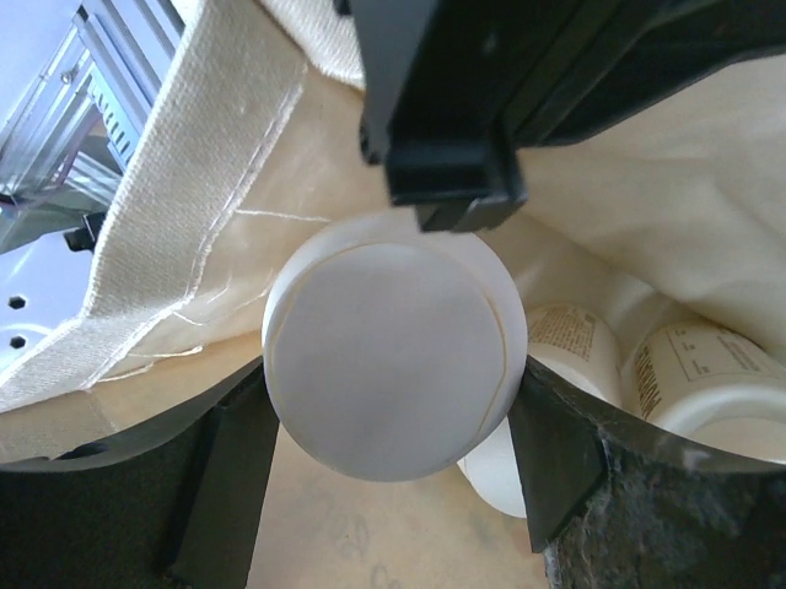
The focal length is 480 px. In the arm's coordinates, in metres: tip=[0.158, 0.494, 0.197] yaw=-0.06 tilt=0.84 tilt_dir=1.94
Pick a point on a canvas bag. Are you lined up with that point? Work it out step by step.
Canvas bag: pixel (184, 184)
Where the gripper would land if lowered straight down: (395, 360)
Gap right in the image ≈ -0.030 m
Gap up in the image ≈ 0.050 m
Image right, in the arm's axes = (cos(yaw), sin(yaw)) = (cos(-0.06), sin(-0.06)) = (0.998, -0.060)
Image up, in the arm's axes = (-sin(yaw), cos(yaw)) = (0.060, 0.998)
Move = gap right × image right + gap up × image up = -0.030 × (0.998, -0.060) + 0.050 × (0.060, 0.998) = (-0.027, 0.052) m
Target = tip + move = (0.158, 0.494) + (-0.027, 0.052) = (0.131, 0.546) m
Length of the move = √((-0.027)² + 0.052²) = 0.059 m
Lined up (within 0.02 m)? 0.059 ≥ 0.02, so no
